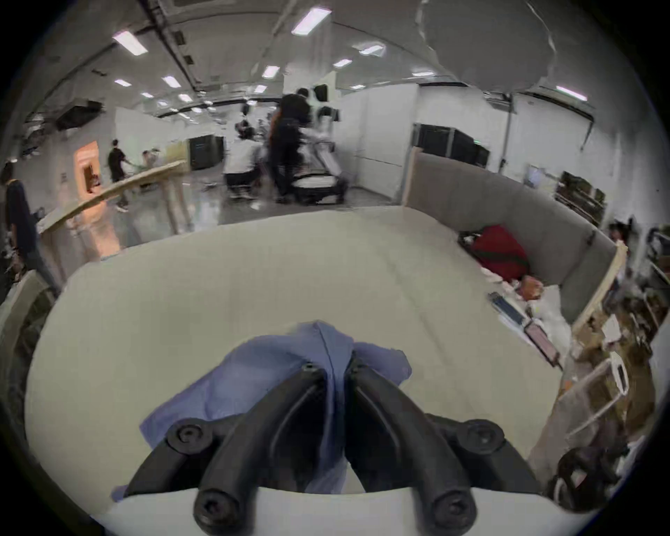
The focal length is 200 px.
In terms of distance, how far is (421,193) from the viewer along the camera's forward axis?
3.300 ft

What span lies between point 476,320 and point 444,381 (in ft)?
0.704

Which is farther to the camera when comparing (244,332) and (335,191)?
(335,191)

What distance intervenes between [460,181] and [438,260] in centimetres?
46.0

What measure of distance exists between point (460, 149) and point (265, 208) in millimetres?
3811

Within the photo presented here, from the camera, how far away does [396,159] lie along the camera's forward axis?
94.31 inches

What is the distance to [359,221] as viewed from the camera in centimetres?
87.5

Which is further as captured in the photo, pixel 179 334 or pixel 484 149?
pixel 484 149

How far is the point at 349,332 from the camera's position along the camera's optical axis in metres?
0.385

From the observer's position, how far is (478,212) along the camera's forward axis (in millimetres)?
711

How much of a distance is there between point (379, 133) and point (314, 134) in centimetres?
119.9

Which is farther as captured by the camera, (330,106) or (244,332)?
(330,106)

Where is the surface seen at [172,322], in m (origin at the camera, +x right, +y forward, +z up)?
(-0.377, 0.346, -0.125)

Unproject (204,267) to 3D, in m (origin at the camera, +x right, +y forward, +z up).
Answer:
(-0.404, 0.529, 0.005)

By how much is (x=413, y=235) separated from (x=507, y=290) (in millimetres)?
439

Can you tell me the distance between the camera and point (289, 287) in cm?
48.5

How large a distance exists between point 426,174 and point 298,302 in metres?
0.964

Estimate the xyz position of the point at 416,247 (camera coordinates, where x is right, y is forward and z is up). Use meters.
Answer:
(0.300, 0.694, 0.077)

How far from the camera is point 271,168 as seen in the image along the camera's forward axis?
2108 millimetres

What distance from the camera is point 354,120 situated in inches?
109.23

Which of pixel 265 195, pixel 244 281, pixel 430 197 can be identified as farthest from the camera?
pixel 265 195

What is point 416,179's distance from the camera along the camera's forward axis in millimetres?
1014

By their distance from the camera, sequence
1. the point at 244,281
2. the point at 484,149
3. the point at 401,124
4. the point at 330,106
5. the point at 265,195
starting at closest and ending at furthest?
1. the point at 244,281
2. the point at 330,106
3. the point at 401,124
4. the point at 265,195
5. the point at 484,149
